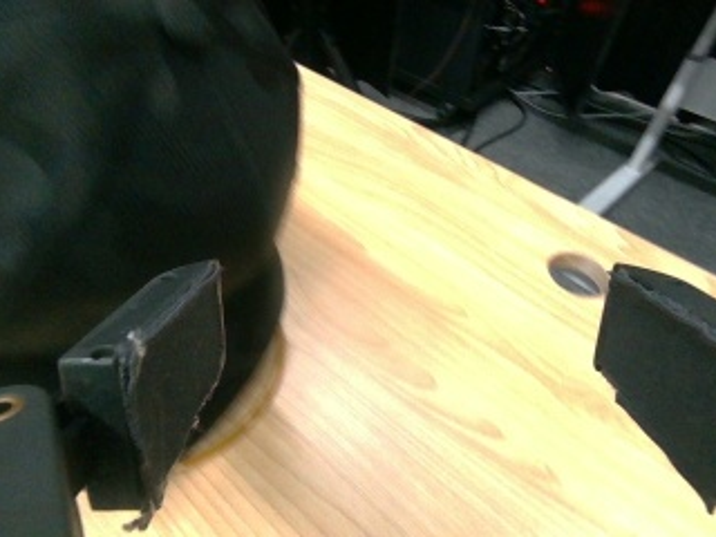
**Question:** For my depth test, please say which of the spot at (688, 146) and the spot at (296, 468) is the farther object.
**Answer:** The spot at (688, 146)

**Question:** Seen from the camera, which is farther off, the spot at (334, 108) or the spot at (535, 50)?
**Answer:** The spot at (535, 50)

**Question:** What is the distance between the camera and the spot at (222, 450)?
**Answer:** Approximately 272 mm

